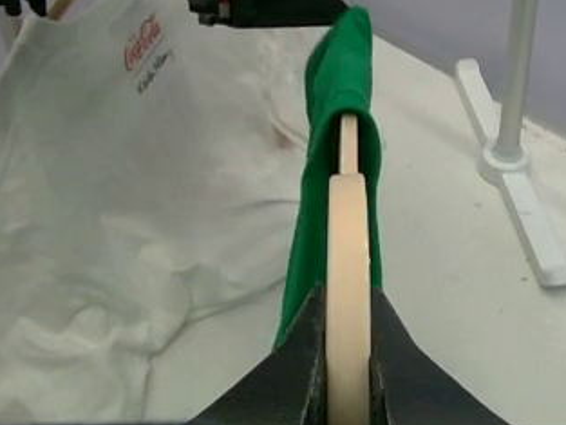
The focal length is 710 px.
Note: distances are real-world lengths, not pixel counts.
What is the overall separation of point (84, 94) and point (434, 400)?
562 mm

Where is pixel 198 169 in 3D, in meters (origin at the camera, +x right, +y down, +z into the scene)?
(-0.088, -0.046, 0.768)

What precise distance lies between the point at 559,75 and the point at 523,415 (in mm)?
439

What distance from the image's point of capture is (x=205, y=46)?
74.2 cm

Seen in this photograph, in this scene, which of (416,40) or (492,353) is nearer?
(492,353)

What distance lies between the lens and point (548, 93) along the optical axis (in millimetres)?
873

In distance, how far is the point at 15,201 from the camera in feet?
1.85

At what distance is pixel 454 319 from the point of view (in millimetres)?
682

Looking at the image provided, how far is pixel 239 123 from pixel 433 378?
724 millimetres

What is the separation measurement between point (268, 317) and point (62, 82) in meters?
0.29

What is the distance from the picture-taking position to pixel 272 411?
0.09 meters

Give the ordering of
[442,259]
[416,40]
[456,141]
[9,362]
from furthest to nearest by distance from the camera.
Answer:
1. [416,40]
2. [456,141]
3. [442,259]
4. [9,362]

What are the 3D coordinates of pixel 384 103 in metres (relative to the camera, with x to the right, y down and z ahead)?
(0.132, -0.141, 0.914)

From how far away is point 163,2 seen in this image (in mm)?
675

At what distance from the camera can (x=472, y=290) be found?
70.2 cm

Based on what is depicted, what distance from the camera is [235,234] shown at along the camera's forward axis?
0.74 m

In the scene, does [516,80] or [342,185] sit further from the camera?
[516,80]
